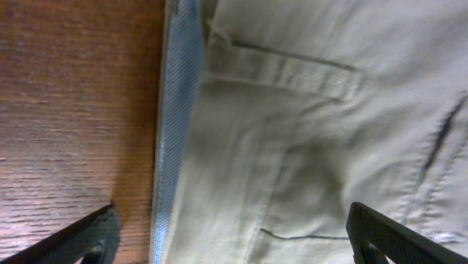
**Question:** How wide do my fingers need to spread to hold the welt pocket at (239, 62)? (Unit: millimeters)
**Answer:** 13

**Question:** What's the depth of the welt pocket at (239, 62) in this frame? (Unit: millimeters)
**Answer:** 91

